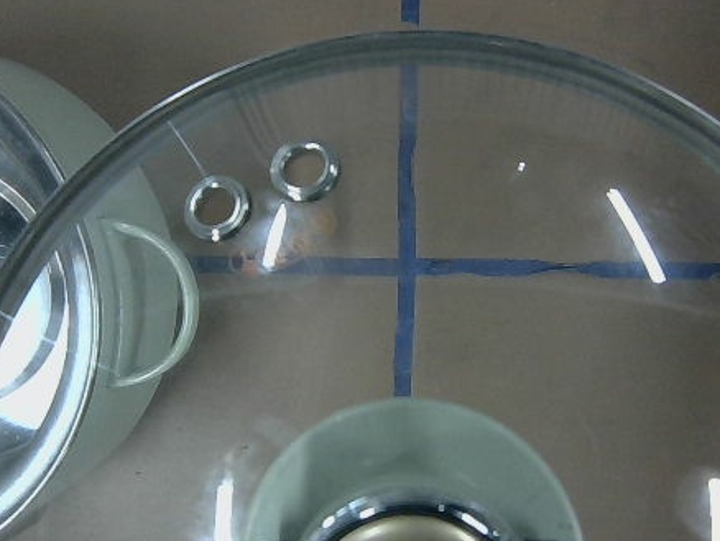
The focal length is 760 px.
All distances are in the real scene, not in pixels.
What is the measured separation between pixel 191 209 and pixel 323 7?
0.446ft

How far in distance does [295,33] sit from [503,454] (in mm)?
324

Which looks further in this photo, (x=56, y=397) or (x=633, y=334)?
(x=633, y=334)

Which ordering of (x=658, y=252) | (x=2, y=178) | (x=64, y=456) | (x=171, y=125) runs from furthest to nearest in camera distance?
(x=658, y=252) > (x=2, y=178) > (x=64, y=456) > (x=171, y=125)

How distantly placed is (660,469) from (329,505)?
13.67 inches

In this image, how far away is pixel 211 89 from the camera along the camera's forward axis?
0.191 meters

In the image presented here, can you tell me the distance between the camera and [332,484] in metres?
0.155

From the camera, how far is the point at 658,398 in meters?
0.438

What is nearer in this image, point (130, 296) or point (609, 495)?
point (130, 296)

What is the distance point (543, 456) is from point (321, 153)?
0.215m

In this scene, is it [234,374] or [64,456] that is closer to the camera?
[64,456]

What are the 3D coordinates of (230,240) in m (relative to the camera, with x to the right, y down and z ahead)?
(-0.072, -0.016, 0.425)

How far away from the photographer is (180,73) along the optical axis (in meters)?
0.432

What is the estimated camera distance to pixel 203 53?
0.431 m

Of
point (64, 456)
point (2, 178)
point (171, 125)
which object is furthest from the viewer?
point (2, 178)

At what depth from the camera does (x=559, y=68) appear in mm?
188

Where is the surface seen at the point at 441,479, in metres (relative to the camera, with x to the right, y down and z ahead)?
(0.016, 0.042, 0.152)

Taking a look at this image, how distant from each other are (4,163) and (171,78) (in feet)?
0.334

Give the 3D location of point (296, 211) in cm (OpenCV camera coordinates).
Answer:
(-3.5, -3.3, 42.4)

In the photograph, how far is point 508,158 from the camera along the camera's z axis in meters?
0.419

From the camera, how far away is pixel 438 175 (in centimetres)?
42.8

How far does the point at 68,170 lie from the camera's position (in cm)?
31.5

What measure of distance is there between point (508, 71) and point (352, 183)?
0.235 m
